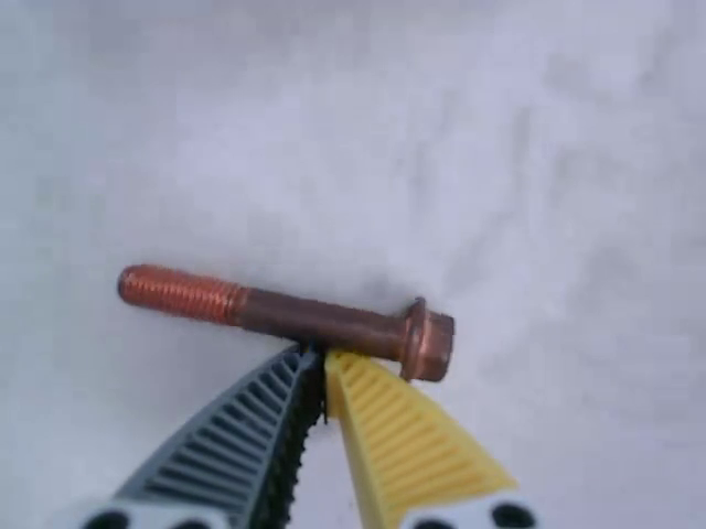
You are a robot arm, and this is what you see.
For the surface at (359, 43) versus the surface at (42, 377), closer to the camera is the surface at (359, 43).
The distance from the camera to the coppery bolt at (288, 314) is 5 inches.
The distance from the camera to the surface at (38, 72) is 4 inches.
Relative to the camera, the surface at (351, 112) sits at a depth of 4 inches.
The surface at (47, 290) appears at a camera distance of 5 inches.
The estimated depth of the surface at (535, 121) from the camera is 4 inches.
